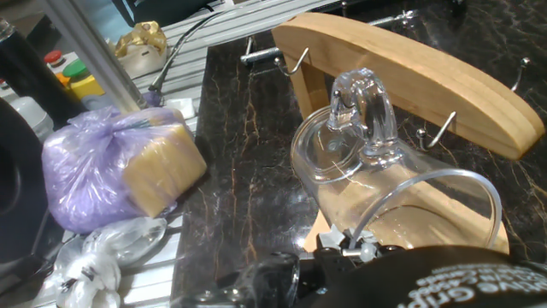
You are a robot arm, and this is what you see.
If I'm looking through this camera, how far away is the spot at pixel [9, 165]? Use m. Maybe 0.467 meters.
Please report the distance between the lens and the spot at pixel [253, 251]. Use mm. Around 412 millimeters.
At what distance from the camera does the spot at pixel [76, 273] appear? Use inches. Its depth is about 15.1 inches.
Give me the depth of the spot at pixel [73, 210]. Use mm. 439 millimeters, roughly.
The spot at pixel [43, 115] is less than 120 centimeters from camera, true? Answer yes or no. Yes
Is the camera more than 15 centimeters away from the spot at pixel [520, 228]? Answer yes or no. Yes
